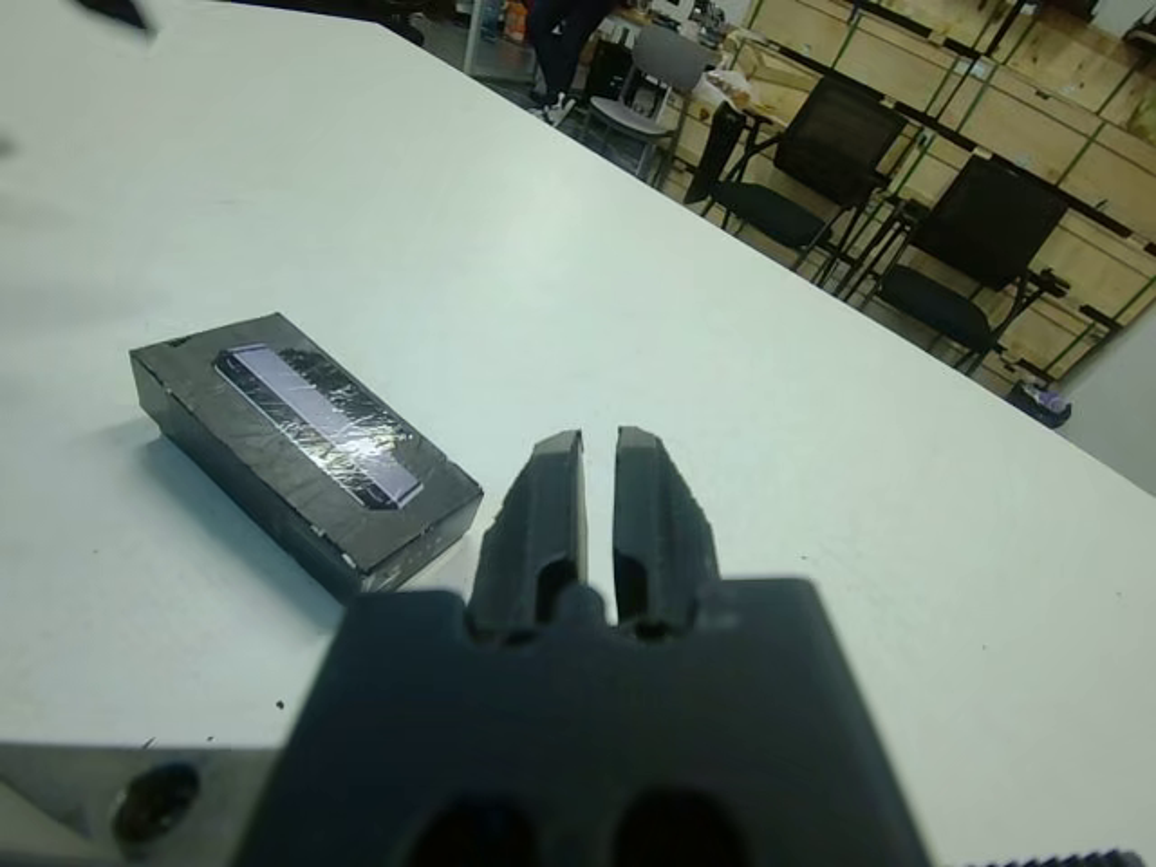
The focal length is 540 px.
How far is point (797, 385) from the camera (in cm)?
40.1
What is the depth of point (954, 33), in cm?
215.6
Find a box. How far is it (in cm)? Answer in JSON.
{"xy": [322, 465], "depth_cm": 18.1}
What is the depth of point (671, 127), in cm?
261.5
